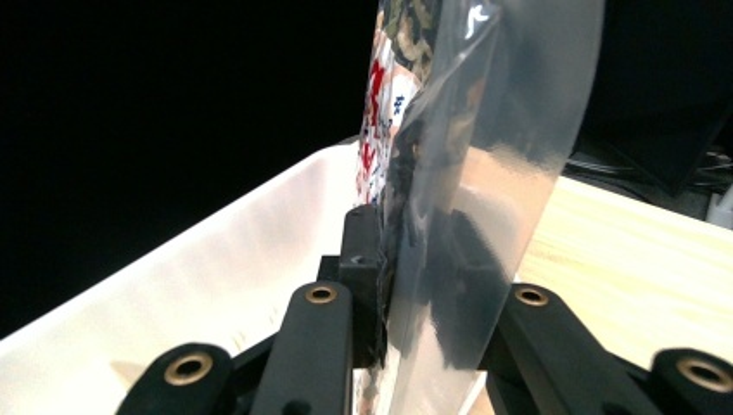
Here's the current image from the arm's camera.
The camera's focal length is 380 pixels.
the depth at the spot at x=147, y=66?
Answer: 64.3 cm
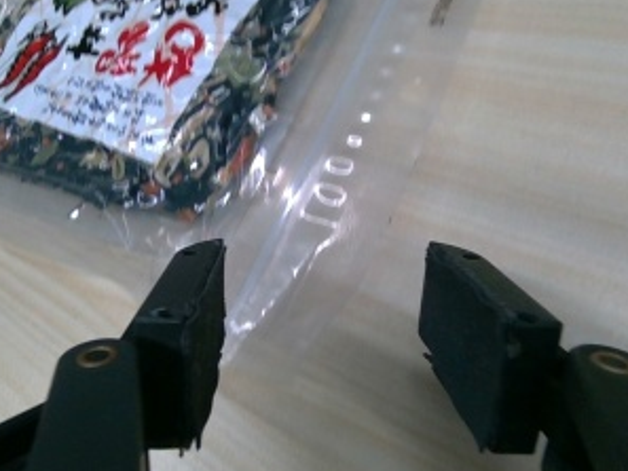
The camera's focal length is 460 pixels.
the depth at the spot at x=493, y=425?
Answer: 7.3 cm
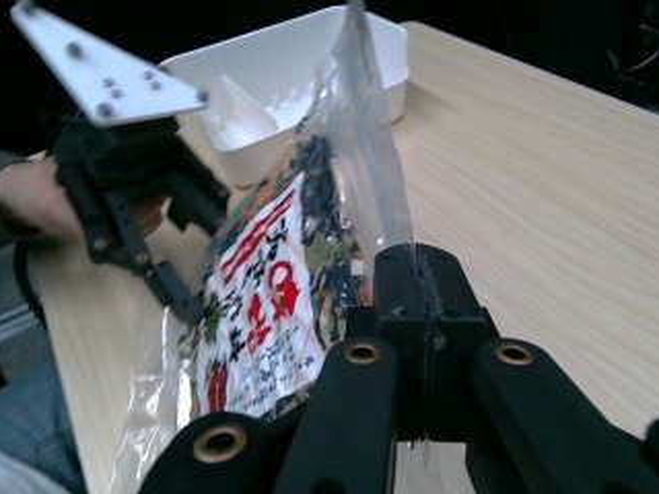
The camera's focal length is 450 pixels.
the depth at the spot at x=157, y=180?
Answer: 29.5 cm
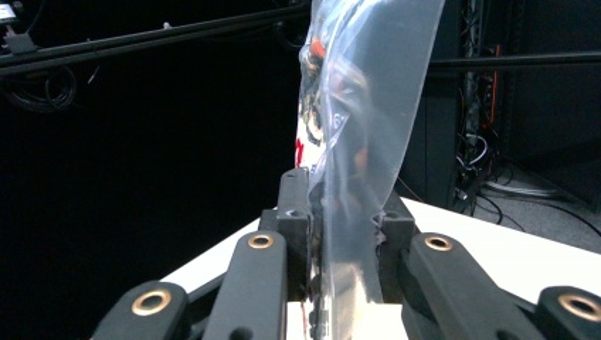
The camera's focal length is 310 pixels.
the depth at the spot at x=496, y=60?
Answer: 89.1 cm
